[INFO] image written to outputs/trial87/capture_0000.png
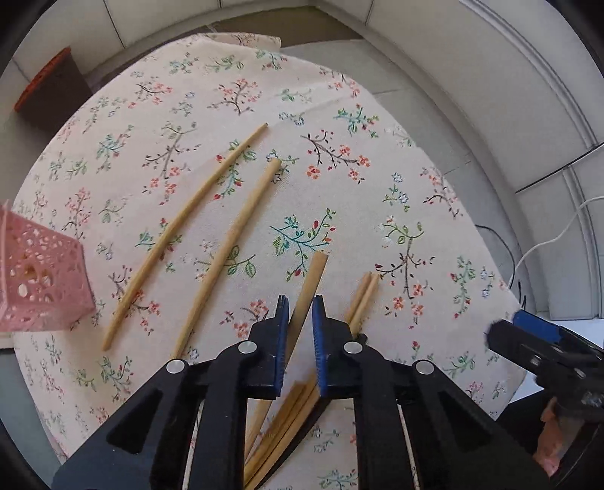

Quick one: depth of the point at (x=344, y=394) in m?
0.067 metres
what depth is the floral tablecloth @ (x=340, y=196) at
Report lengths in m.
0.173 metres
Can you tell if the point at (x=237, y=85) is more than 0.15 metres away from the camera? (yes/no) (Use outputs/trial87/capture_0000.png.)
yes
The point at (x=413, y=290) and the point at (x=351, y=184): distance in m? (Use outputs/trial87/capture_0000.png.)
0.097 metres
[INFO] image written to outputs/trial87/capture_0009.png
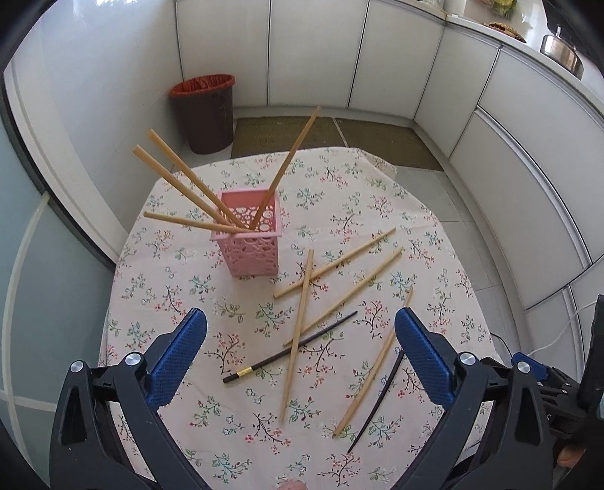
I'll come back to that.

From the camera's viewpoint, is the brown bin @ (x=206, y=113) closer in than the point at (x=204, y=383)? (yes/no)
no
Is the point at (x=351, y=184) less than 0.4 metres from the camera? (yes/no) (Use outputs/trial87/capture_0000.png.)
yes
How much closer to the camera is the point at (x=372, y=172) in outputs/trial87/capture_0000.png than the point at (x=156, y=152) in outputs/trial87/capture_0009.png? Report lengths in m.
0.488 metres
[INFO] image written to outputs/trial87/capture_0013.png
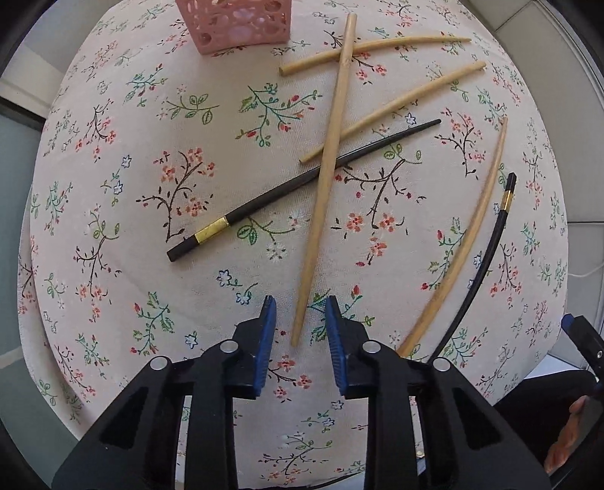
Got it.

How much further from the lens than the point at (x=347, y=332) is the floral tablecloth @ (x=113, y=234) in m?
0.029 metres
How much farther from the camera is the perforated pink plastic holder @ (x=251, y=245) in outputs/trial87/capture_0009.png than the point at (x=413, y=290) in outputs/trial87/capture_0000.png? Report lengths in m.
0.096 metres
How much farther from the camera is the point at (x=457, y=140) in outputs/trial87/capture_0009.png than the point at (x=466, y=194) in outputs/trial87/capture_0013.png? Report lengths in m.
0.653 metres
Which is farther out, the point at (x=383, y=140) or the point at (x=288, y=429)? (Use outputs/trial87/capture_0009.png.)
the point at (x=383, y=140)
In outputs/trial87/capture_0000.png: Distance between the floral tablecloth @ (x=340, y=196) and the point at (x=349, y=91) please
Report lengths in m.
0.127 metres
